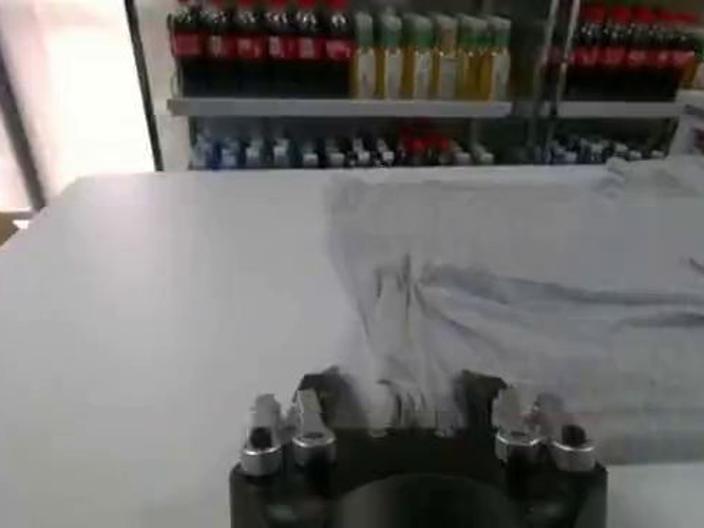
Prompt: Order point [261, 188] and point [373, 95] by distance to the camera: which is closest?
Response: point [261, 188]

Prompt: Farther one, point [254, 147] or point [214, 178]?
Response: point [254, 147]

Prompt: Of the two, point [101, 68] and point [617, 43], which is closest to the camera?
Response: point [617, 43]

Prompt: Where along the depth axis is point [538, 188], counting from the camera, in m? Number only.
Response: 0.48

